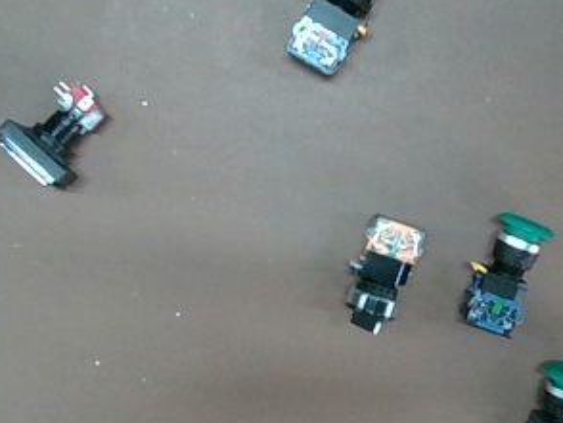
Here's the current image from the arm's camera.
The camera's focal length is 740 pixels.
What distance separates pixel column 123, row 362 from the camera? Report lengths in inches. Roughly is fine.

21 inches.

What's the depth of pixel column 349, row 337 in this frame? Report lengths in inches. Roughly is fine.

20 inches.

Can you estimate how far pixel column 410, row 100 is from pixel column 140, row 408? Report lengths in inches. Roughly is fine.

11 inches.

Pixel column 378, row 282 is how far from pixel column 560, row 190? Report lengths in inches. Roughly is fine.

6 inches.

